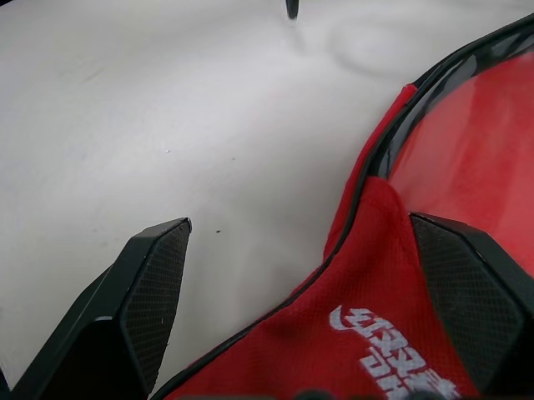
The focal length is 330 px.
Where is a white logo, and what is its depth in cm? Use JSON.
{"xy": [399, 371], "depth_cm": 8.4}
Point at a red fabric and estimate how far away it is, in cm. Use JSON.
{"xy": [294, 353], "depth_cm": 9.3}
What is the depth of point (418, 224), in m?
0.095
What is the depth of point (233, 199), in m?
0.143
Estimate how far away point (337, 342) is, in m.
0.091
